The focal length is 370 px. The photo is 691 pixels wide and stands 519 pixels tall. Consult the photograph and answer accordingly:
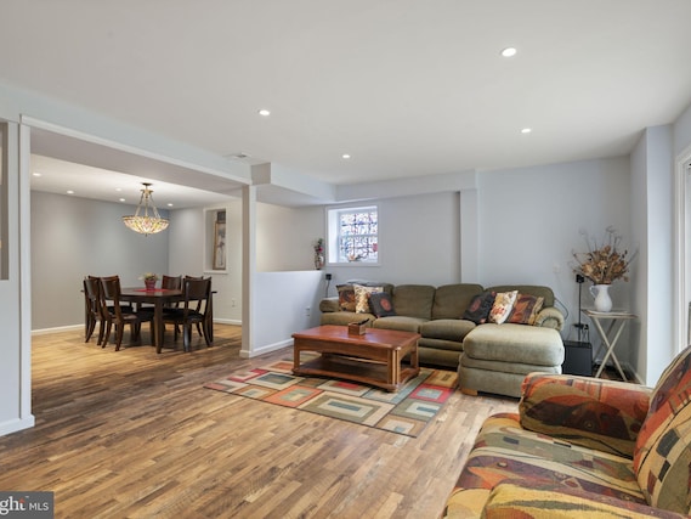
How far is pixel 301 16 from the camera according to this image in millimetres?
1853

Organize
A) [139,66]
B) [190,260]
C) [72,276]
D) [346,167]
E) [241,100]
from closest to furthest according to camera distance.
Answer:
[139,66], [241,100], [346,167], [72,276], [190,260]

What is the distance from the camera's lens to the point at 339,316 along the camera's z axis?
4.82 m

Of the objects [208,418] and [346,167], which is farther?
[346,167]

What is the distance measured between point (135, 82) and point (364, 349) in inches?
111

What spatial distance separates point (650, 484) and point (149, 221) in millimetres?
6549

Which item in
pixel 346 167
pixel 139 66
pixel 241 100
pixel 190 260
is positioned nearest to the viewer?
pixel 139 66

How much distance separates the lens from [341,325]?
187 inches

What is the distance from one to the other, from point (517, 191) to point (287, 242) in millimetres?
3906

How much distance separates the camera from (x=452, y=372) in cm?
404

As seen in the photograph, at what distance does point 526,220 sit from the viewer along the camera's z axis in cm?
463

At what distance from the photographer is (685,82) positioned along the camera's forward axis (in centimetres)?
240

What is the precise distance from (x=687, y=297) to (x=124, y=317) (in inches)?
249

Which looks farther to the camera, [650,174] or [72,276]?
[72,276]

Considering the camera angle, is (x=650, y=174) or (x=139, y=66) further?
(x=650, y=174)

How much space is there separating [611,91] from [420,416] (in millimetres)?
2782

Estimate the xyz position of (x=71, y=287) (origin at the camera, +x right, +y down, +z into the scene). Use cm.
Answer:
(-486, 50, 667)

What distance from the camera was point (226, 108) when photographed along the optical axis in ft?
9.77

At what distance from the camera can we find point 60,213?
6561 millimetres

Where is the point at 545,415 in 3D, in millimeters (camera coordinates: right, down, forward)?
(897, 694, 1600)

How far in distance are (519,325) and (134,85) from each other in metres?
4.09

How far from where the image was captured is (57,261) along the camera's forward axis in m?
6.54

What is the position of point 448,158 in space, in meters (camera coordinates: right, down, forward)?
(1.24, -1.20, 4.31)
